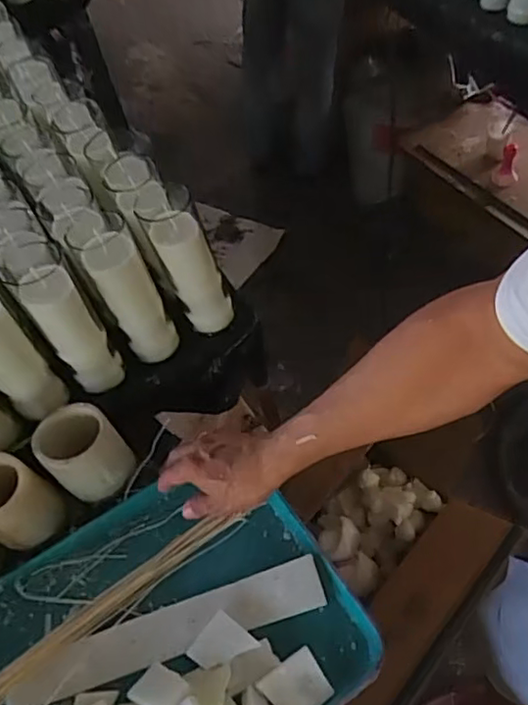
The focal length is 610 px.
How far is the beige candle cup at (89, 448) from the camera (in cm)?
74.1
